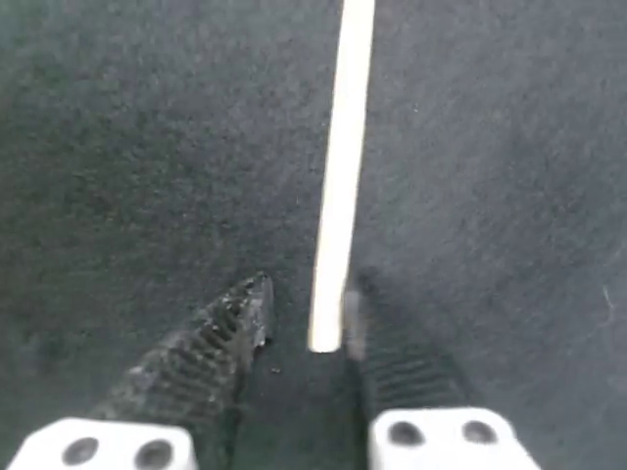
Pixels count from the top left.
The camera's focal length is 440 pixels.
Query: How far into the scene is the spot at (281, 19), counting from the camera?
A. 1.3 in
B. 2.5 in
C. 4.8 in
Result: C.
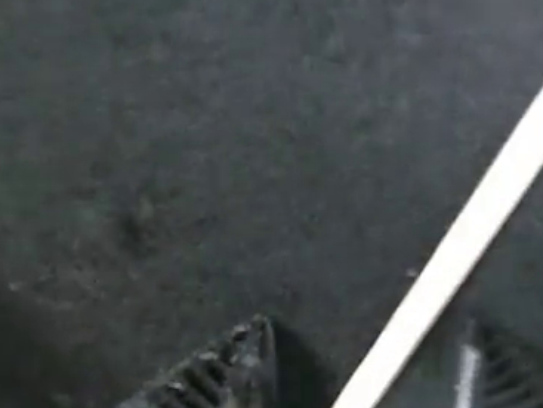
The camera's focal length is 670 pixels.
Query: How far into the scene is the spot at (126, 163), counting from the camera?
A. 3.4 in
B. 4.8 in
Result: B.
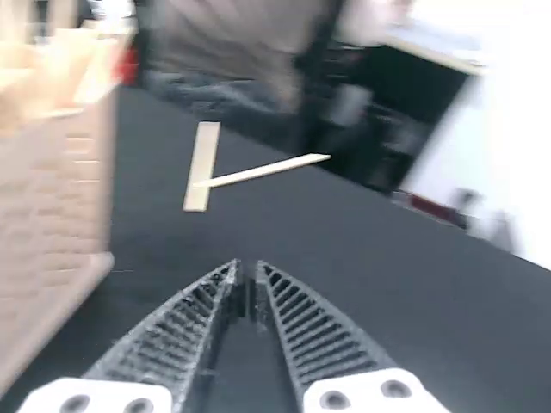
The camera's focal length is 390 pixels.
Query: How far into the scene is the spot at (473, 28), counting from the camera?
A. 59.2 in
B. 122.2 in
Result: A.
